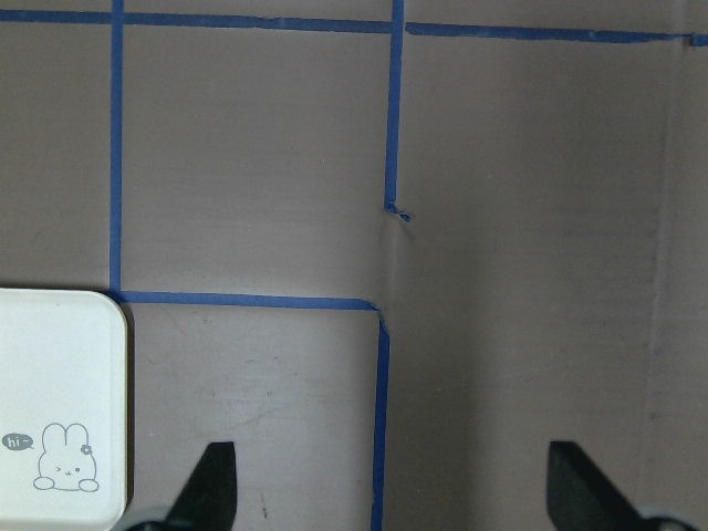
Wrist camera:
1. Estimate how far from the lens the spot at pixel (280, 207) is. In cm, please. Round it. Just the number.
45
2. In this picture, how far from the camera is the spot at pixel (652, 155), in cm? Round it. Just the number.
45
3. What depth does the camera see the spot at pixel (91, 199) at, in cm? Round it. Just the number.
45
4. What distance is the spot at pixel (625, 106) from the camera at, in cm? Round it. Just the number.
45
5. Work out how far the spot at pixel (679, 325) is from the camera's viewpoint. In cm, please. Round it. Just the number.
46
